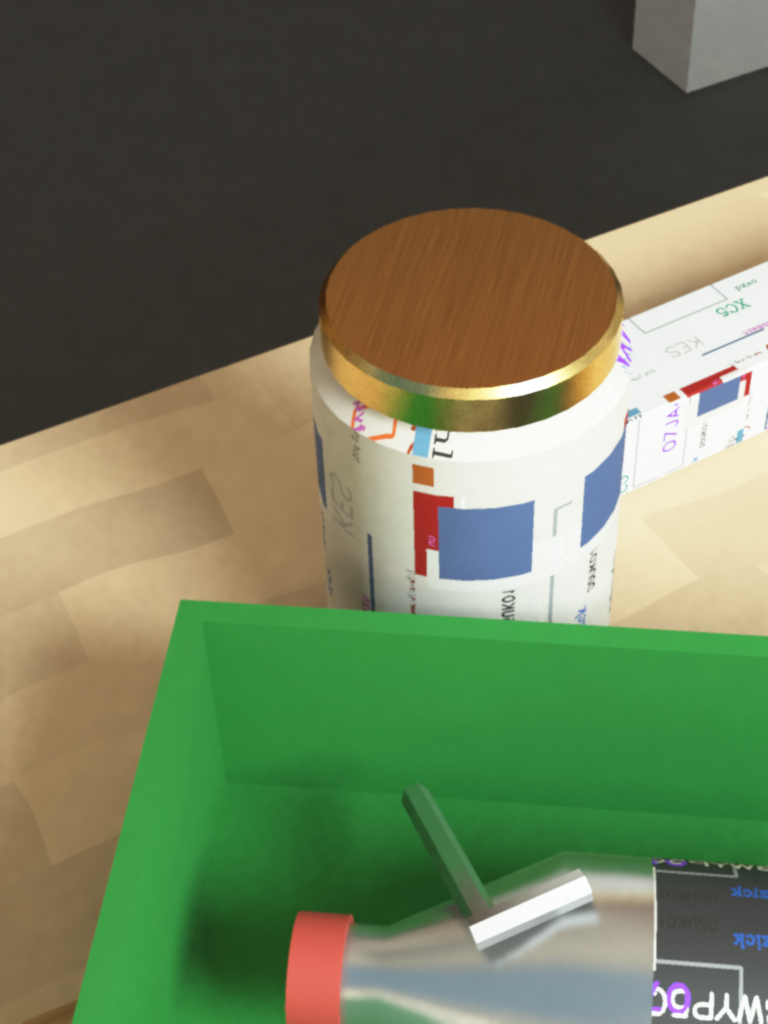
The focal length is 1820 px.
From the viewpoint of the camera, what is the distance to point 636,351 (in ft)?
2.07

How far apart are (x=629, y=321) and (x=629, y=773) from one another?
0.621 ft

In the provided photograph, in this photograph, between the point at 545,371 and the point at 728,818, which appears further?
the point at 728,818

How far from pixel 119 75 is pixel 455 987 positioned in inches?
80.85

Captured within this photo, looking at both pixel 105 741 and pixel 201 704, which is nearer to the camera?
pixel 201 704

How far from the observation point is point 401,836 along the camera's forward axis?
52.7 cm

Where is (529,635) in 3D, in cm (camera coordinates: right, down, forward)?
(3.9, 3.3, 48.5)

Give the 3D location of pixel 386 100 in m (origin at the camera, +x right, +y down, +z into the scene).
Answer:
(0.003, -0.515, 2.278)

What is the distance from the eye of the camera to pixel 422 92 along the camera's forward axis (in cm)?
228.9

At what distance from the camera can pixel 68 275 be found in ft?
6.70

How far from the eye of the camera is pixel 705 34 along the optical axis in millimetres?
2216

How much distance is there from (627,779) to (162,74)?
1.96m

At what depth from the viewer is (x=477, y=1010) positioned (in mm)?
427

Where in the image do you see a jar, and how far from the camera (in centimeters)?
[471, 420], 46.1 centimeters

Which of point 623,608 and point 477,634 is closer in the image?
point 477,634

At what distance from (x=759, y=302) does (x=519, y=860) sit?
9.30 inches

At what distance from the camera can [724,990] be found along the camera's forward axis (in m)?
0.41

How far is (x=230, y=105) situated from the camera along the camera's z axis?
2.28m
